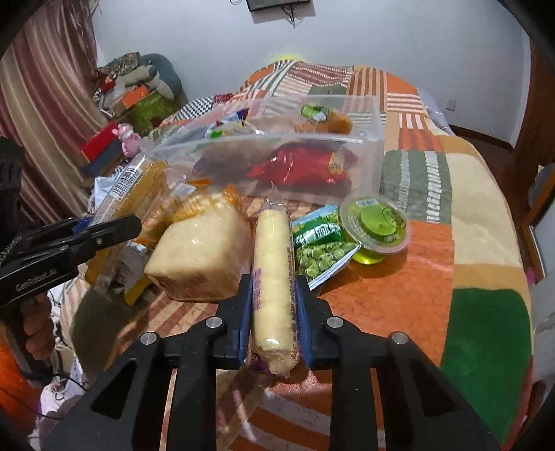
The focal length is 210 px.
The cream-coloured egg roll pack seen at <274, 274> is how far from the camera? 10.8 centimetres.
Is the surface at <273, 181> nearer to the point the photo was taken from than the green pea packet seen at <319, 253>? (Y/N) N.
Are the camera and the green jelly cup seen at <376, 226> separated by more than 6 centimetres? (Y/N) Y.
distance from camera to the patchwork blanket seen at <399, 298>? 12.5 centimetres.
